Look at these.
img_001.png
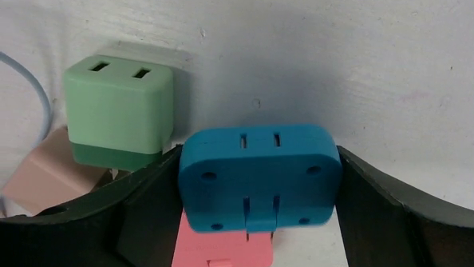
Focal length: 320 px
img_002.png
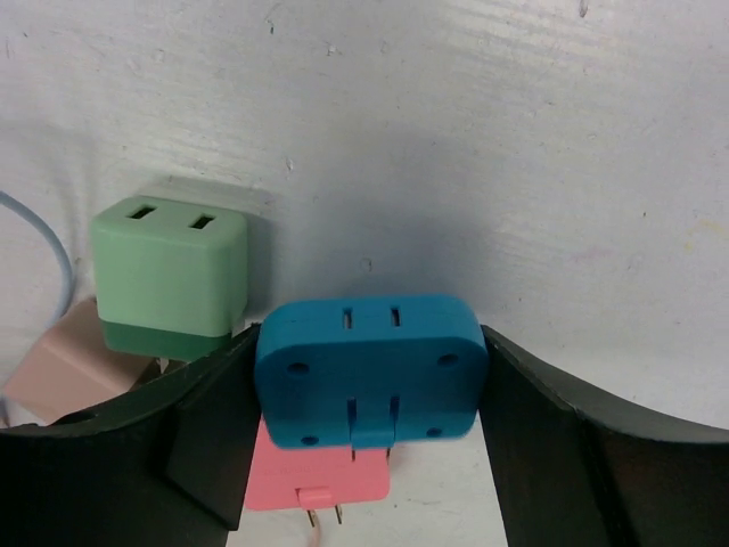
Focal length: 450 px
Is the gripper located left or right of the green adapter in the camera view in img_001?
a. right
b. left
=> a. right
